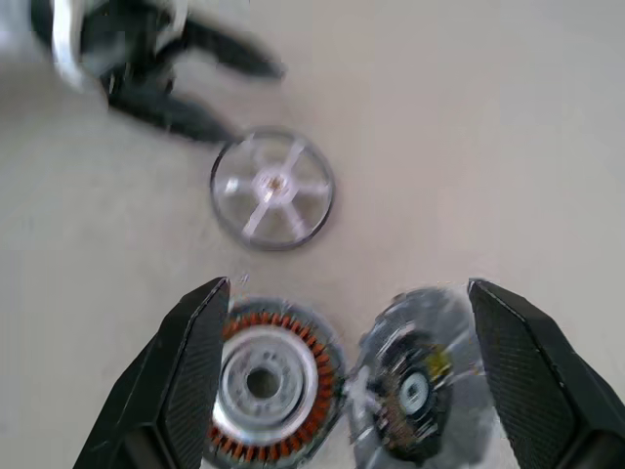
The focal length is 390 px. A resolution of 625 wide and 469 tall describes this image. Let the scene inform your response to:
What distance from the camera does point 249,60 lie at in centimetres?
24.9

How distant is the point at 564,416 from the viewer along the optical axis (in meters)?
0.07

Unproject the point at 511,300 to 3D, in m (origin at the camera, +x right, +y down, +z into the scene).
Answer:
(0.047, 0.015, 0.089)

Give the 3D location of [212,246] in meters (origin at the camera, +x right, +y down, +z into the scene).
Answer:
(-0.062, 0.008, 0.251)

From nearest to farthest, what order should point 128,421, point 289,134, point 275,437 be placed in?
point 128,421, point 275,437, point 289,134

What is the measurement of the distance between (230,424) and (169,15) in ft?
0.77

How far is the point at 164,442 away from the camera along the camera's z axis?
0.06 metres

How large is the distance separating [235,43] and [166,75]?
0.162 ft

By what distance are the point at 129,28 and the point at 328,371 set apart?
8.63 inches

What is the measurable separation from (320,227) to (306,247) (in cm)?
1.8

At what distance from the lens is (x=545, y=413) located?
0.07 metres

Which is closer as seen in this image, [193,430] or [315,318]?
[193,430]

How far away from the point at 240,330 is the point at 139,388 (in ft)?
0.51

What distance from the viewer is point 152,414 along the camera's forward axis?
0.205 ft

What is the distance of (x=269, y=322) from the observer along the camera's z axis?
22.3 centimetres

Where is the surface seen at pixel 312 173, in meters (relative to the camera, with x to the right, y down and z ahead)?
(0.003, -0.044, 0.274)

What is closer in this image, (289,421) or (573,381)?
(573,381)

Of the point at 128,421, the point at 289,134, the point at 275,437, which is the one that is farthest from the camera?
the point at 289,134

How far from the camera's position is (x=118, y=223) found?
257 millimetres

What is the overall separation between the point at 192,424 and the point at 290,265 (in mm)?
174

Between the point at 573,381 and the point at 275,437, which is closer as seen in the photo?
the point at 573,381

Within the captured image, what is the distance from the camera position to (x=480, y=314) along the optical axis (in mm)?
100

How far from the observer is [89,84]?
206mm
